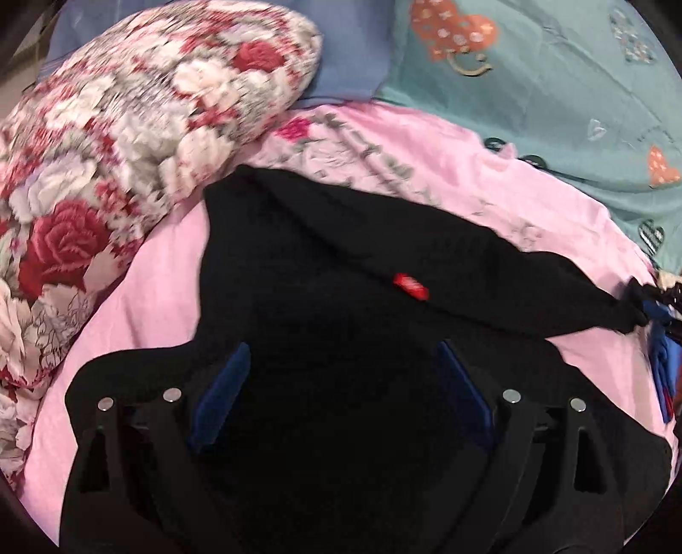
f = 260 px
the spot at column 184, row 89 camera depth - 16.7cm
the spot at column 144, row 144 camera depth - 14.3cm
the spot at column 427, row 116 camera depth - 34.5cm
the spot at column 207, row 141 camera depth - 19.8cm
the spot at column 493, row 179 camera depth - 29.8cm
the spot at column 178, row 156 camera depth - 17.6cm
